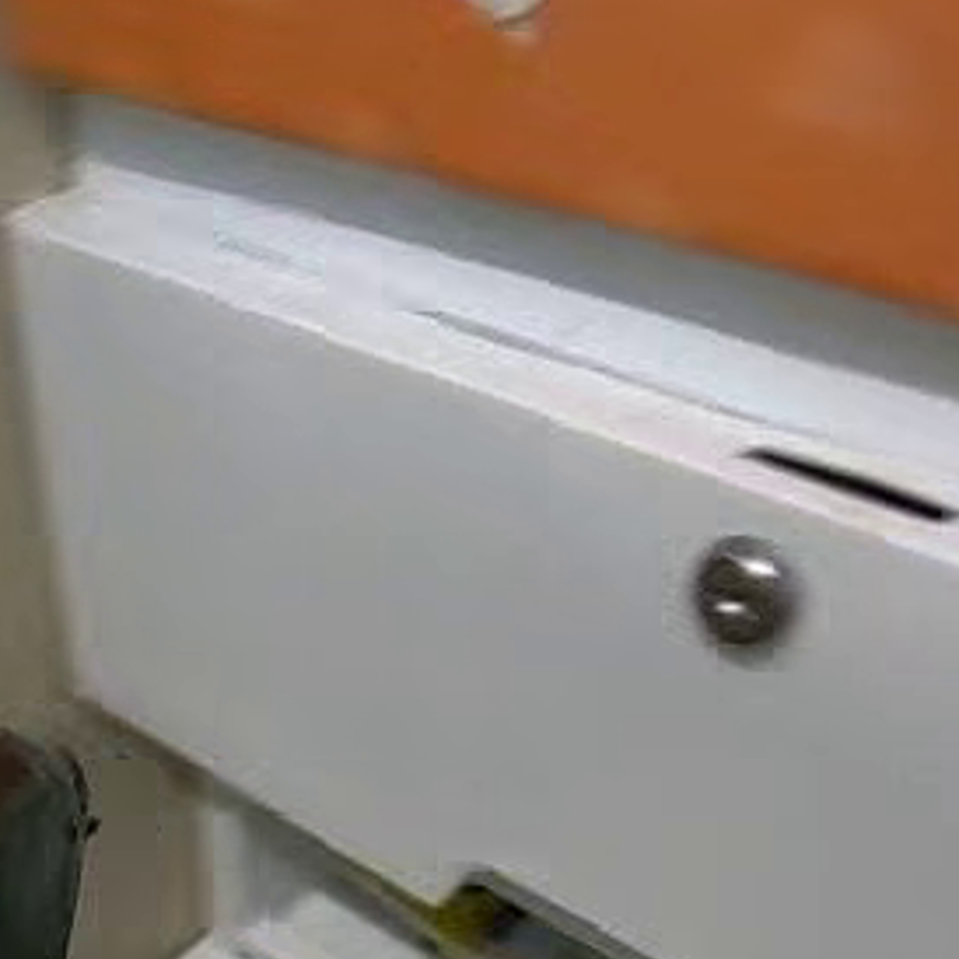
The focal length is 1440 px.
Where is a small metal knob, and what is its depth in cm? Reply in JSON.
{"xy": [740, 593], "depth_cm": 24.5}
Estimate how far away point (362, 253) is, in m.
0.290
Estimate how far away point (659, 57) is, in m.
0.223
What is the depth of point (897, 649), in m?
0.232
